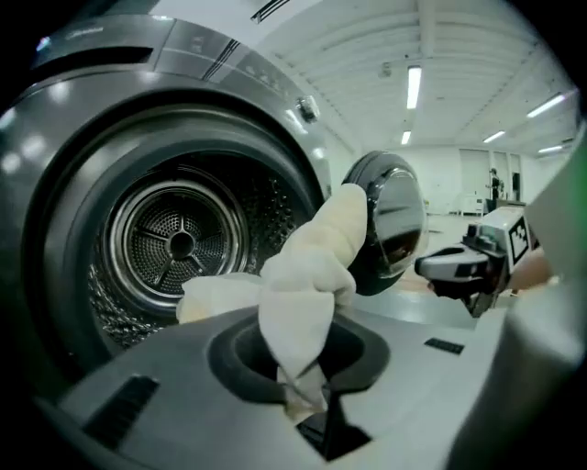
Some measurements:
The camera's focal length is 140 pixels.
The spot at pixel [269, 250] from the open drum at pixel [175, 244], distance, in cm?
About 37.6 centimeters, straight-line.

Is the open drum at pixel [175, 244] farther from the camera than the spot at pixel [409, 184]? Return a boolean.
true

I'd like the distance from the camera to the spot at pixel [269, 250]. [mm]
Roughly 586 millimeters from the viewpoint.

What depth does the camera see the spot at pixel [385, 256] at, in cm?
The spot at pixel [385, 256] sits about 31.5 centimeters away.

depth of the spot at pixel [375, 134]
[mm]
3456 millimeters from the camera.

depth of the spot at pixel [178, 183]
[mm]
That's 410 millimeters.

